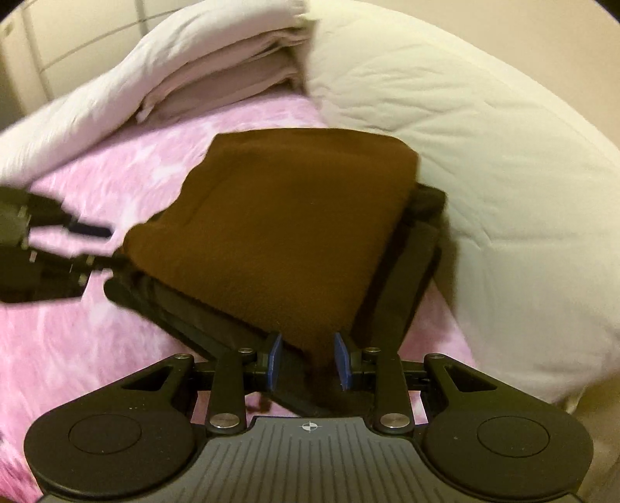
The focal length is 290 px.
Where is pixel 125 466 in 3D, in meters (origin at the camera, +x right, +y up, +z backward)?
(-0.034, -0.037, -0.038)

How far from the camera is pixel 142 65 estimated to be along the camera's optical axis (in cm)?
47.1

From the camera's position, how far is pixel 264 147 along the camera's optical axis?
29.2cm

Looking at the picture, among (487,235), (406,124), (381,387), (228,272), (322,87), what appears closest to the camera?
(381,387)

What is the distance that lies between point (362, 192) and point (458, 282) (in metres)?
0.17

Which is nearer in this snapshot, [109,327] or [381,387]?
[381,387]

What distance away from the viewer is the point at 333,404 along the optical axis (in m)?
0.20

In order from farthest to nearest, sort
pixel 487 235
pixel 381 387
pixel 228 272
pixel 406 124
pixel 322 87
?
pixel 322 87 → pixel 406 124 → pixel 487 235 → pixel 228 272 → pixel 381 387

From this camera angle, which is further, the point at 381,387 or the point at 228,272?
the point at 228,272

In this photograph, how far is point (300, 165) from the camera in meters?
0.27

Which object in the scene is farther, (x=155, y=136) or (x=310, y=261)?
(x=155, y=136)

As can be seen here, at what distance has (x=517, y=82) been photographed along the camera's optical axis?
22.3 centimetres

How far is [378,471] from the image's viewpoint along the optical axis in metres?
0.04

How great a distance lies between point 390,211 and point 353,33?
0.46 meters

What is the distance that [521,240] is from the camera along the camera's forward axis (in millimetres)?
228

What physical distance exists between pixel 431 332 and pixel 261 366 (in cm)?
28.1

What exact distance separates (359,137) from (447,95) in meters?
0.15

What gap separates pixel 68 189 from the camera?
1.731 ft

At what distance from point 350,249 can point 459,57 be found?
0.33 meters

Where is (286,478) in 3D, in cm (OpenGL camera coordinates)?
(-0.3, -3.7, -4.2)

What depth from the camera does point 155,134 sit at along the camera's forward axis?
60.0cm

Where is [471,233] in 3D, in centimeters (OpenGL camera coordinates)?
(18.0, 4.3, -27.8)

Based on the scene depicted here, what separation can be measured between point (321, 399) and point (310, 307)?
0.07m
